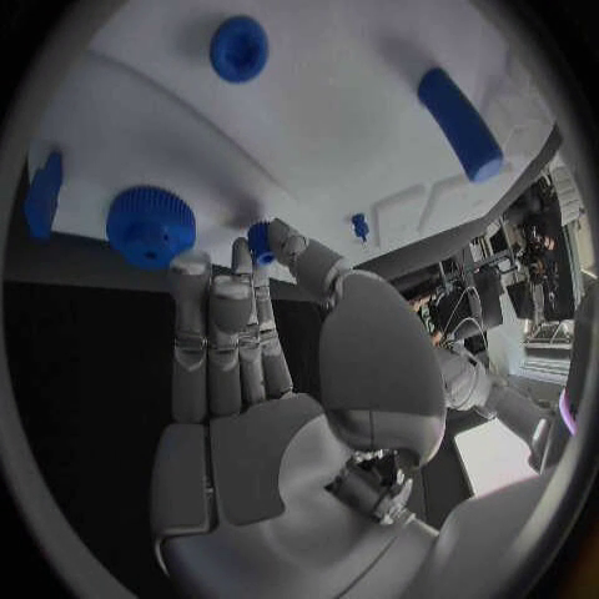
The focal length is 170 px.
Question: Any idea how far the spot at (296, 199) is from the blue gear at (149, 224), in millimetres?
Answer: Close to 94 mm.

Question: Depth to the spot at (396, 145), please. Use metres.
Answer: 0.072 m from the camera.

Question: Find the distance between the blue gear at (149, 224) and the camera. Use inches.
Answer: It's roughly 2.7 in from the lens.

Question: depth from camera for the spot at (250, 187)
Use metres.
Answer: Maybe 0.093 m.

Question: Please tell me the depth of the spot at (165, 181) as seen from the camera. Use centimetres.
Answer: Roughly 6.6 cm from the viewpoint.

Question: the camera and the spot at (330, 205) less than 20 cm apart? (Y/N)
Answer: Y

